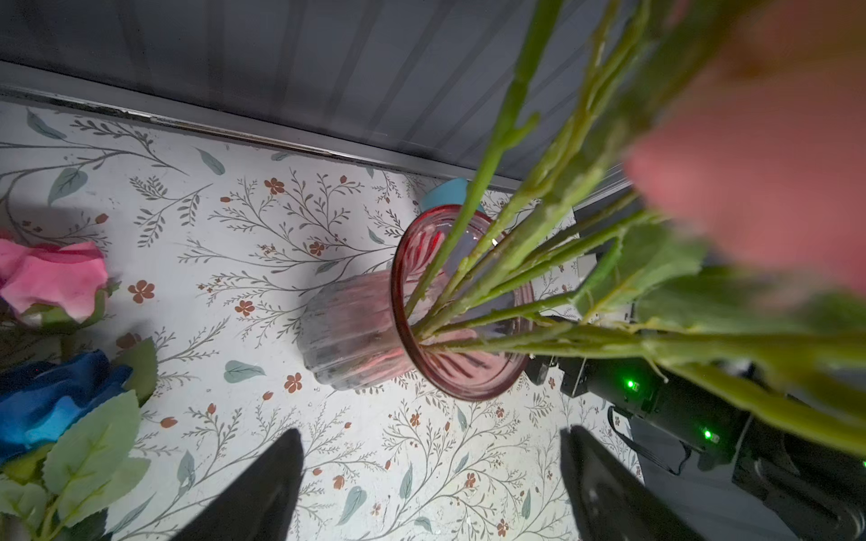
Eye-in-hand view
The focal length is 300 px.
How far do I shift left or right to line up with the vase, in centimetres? 5.0 cm left
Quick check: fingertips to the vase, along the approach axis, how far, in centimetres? 10.1 cm
